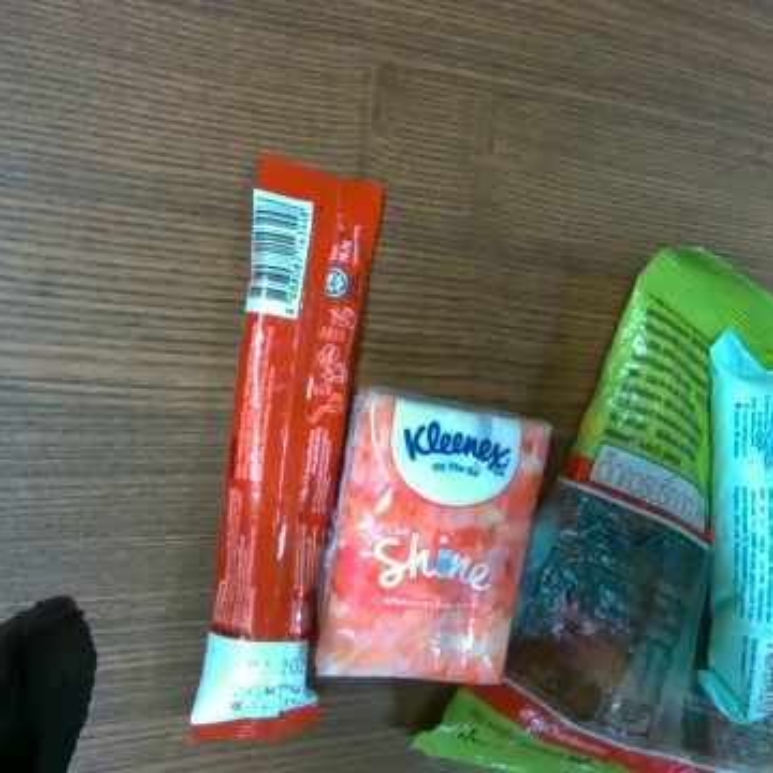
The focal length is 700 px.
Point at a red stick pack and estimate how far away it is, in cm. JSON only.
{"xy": [318, 211], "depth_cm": 18.8}
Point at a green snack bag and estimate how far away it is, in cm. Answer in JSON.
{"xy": [600, 705], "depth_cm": 20.4}
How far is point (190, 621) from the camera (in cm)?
18.8
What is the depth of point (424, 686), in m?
0.213
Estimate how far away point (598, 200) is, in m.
0.225
